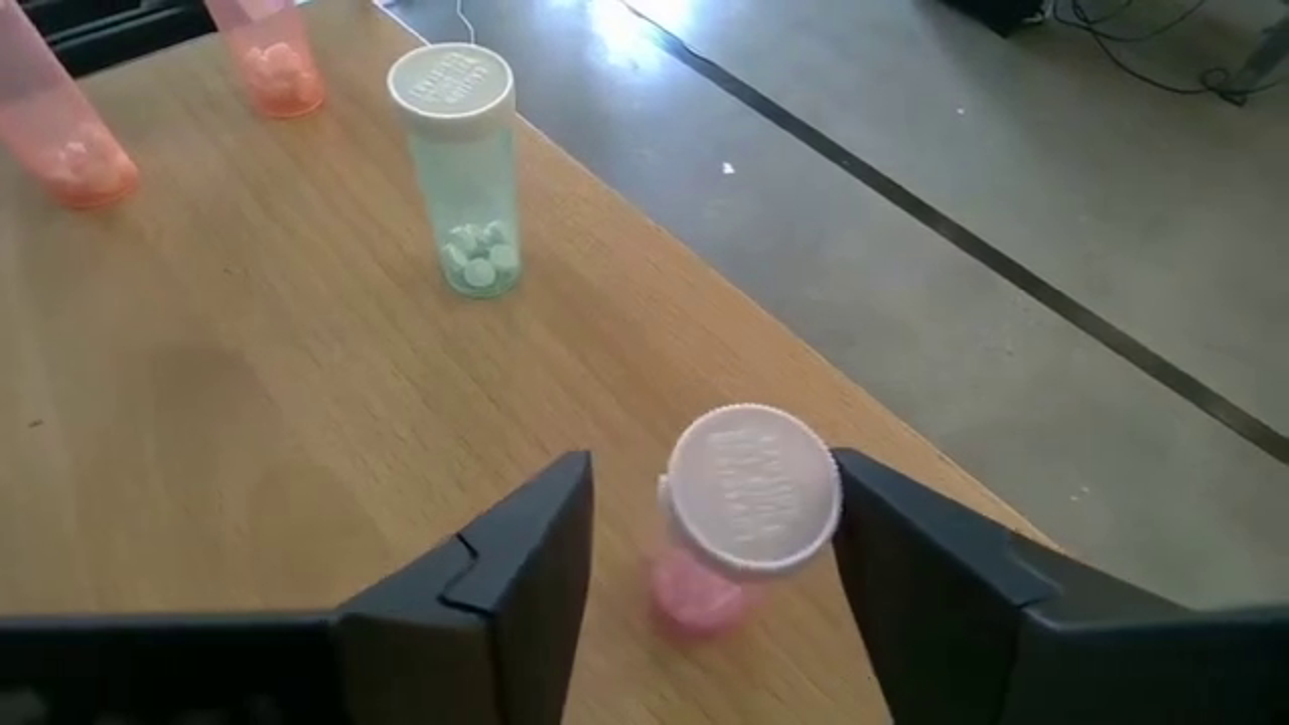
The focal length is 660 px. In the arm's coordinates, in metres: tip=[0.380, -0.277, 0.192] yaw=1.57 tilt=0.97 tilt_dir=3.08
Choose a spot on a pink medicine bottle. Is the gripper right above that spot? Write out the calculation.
Pink medicine bottle: at (744, 522)
Where the gripper would land: (720, 474)
Gap right in the image ~ 0.001 m
Gap up in the image ~ -0.013 m
Image right, in the arm's axes = (cos(yaw), sin(yaw)) = (cos(1.57), sin(1.57)) = (0.001, 1.000)
Image up, in the arm's axes = (-sin(yaw), cos(yaw)) = (-1.000, 0.001)
Move = gap right * image right + gap up * image up = 0.001 * (0.001, 1.000) + (-0.013) * (-1.000, 0.001) = (0.013, 0.001) m
New position = tip + move = (0.380, -0.277) + (0.013, 0.001) = (0.393, -0.276) m
Length of the move = sqrt(0.013**2 + 0.001**2) = 0.013 m
Lined up (within 0.02 m)? 0.013 < 0.02, so yes
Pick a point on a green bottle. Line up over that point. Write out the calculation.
Green bottle: at (460, 170)
Where the gripper would land: (720, 474)
Gap right in the image ~ -0.055 m
Gap up in the image ~ 0.072 m
Image right, in the arm's axes = (cos(yaw), sin(yaw)) = (cos(1.57), sin(1.57)) = (0.001, 1.000)
Image up, in the arm's axes = (-sin(yaw), cos(yaw)) = (-1.000, 0.001)
Move = gap right * image right + gap up * image up = -0.055 * (0.001, 1.000) + 0.072 * (-1.000, 0.001) = (-0.072, -0.055) m
New position = tip + move = (0.380, -0.277) + (-0.072, -0.055) = (0.308, -0.332) m
Length of the move = sqrt((-0.072)**2 + (-0.055)**2) = 0.091 m
Lined up already (within 0.02 m)? 0.091 >= 0.02, so no
